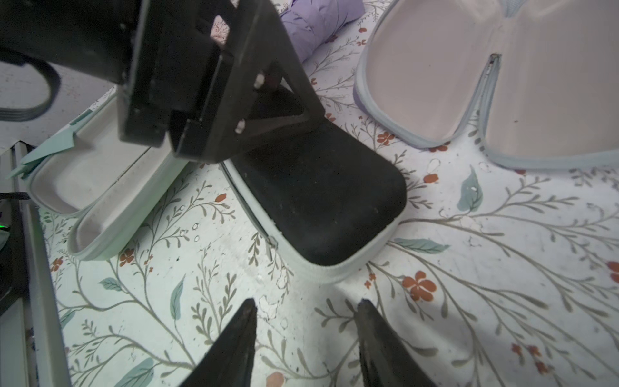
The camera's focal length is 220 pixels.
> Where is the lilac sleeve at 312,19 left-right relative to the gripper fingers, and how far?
The lateral offset of the lilac sleeve at 312,19 from the gripper fingertips is 0.4cm to the right.
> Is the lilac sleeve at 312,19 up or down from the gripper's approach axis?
To aim directly at the lilac sleeve at 312,19, the end effector must shift, in its own frame, up.
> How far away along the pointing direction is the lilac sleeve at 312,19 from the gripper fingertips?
The axial distance from the jaws to the lilac sleeve at 312,19 is 22.8cm.
